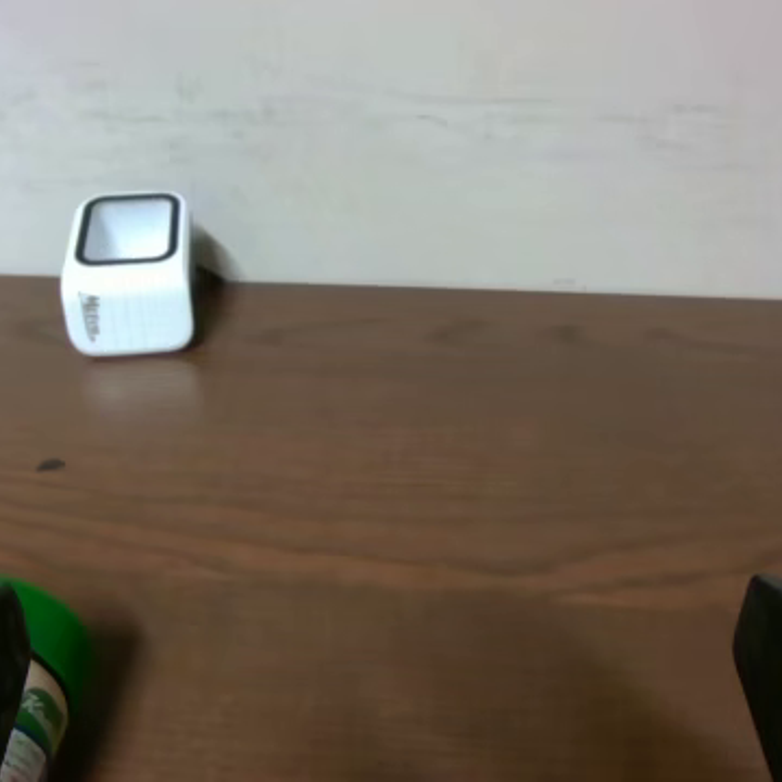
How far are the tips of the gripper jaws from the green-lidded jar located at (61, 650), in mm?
185
